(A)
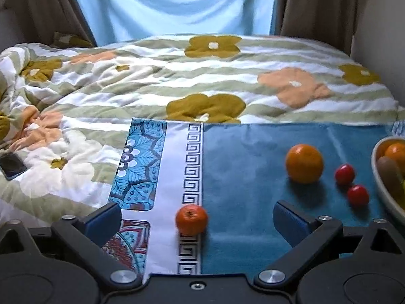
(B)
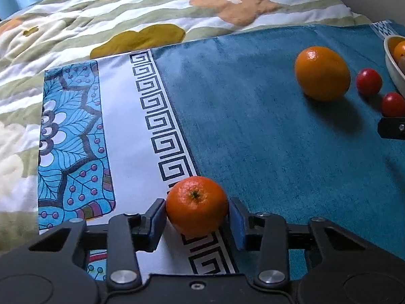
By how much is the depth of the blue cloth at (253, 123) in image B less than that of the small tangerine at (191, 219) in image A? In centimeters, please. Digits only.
6.4
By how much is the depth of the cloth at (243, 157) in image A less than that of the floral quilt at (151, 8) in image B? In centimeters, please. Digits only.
31.5
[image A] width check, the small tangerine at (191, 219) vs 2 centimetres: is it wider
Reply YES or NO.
YES
